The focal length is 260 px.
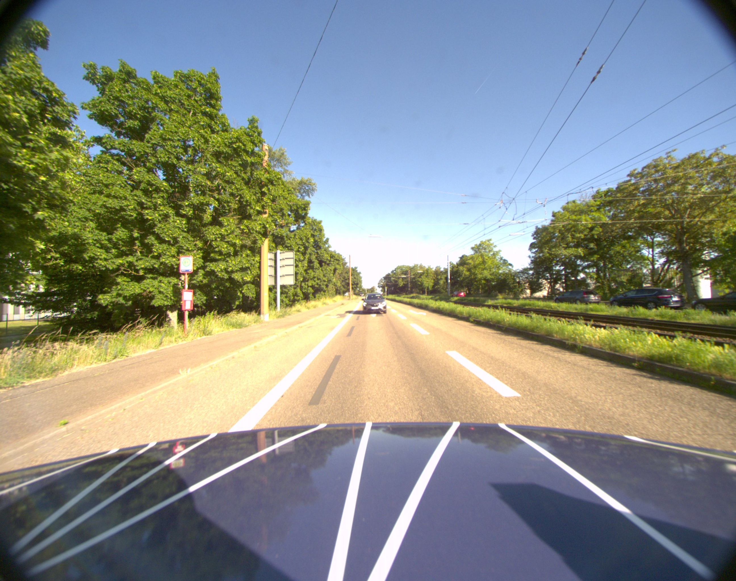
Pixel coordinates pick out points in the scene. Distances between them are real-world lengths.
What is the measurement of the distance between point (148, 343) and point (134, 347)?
27.1 inches

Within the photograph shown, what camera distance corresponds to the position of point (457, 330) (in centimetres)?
1031

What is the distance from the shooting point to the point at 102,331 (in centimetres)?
2016

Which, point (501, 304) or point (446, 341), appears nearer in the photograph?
point (446, 341)

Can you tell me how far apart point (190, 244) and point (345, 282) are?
216 feet

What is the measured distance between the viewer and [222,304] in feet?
104

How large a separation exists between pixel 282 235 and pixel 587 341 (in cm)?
2125

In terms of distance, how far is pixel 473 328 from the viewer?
36.6 ft

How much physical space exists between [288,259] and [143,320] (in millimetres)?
12065

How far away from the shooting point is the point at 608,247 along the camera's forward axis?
3184 centimetres

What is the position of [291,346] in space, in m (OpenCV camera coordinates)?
(-2.61, 1.79, 8.68)

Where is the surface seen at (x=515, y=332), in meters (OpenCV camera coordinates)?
(4.99, 1.35, 8.83)

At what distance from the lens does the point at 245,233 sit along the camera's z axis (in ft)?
42.0

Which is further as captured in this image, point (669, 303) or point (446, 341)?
point (669, 303)

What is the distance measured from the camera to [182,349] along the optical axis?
27.6 ft

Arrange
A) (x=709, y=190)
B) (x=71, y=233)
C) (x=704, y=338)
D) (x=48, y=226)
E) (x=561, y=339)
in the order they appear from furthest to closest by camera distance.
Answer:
(x=709, y=190), (x=71, y=233), (x=704, y=338), (x=561, y=339), (x=48, y=226)

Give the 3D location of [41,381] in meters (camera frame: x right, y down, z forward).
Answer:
(-6.39, 1.73, 5.04)

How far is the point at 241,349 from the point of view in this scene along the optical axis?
807 cm

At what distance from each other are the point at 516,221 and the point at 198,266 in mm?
17614

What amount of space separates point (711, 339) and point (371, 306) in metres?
15.9

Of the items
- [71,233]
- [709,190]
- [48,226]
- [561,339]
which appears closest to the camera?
[48,226]

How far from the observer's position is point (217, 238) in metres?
11.5

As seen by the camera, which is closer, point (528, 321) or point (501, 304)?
point (528, 321)
